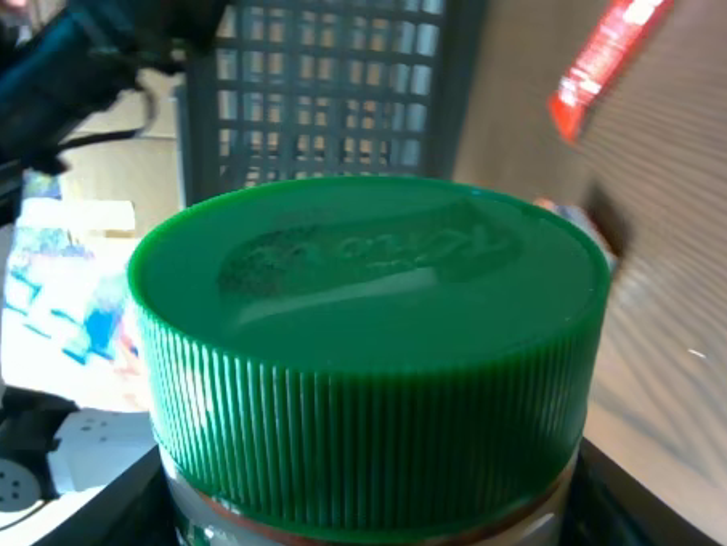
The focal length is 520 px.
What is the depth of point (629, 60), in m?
0.253
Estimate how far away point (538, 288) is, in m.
0.070
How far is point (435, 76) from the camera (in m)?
0.501
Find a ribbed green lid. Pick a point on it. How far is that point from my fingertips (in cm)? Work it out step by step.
Where the fingertips would meet: at (359, 478), depth ≈ 9.5 cm
Ribbed green lid: at (371, 307), depth ≈ 6.7 cm
Forward = object depth − fingertip depth = 6.7 − 9.5 = -2.8 cm
Right of the fingertips ≈ 0.2 cm
Down from the fingertips ≈ -3.2 cm
Straight-line distance = √(forward² + right² + down²) = √((-2.8)² + 0.2² + (-3.2)²) = 4.3 cm
